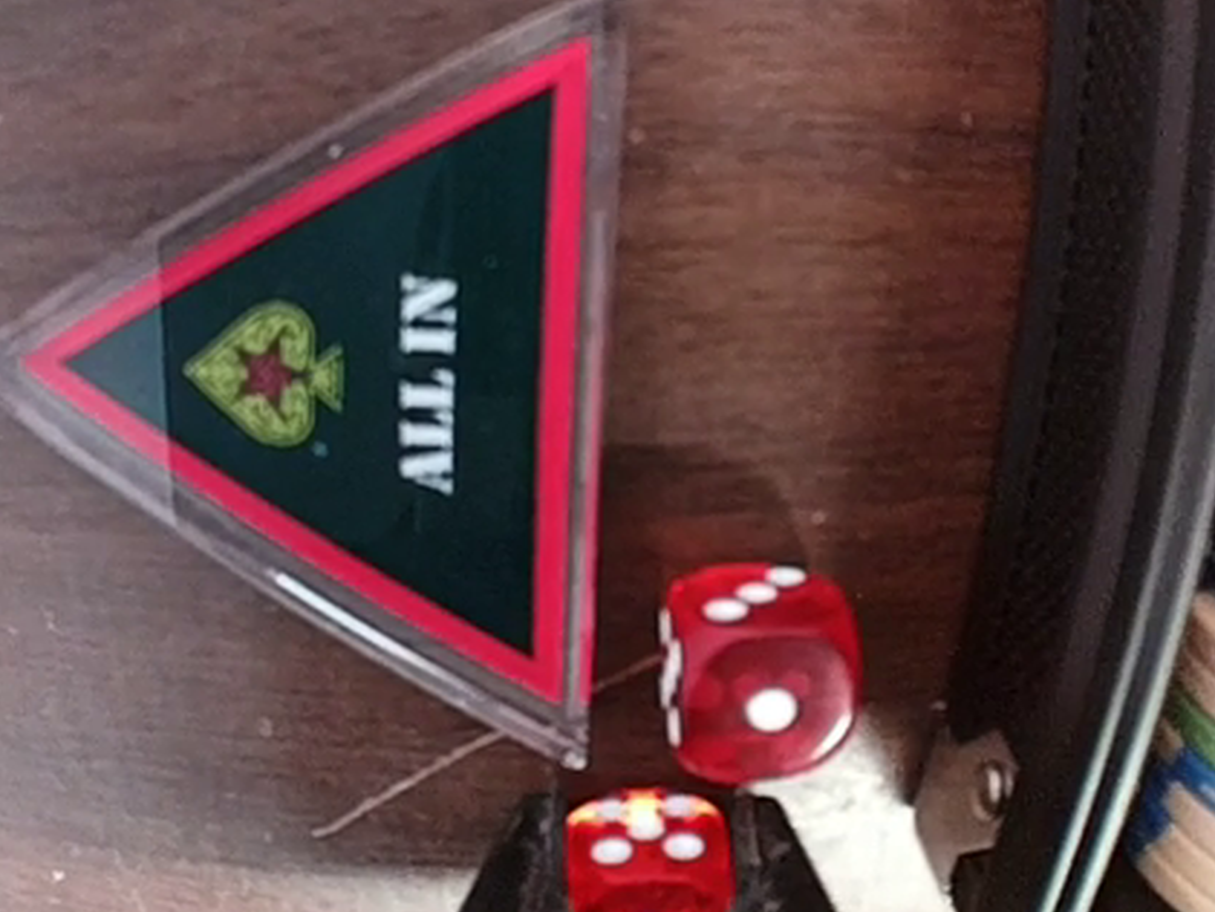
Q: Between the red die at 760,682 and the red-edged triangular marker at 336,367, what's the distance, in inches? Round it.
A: 2
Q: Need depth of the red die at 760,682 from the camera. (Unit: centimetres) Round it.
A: 8
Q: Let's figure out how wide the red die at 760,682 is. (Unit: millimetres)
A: 18
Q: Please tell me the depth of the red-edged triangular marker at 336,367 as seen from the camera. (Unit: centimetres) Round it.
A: 8
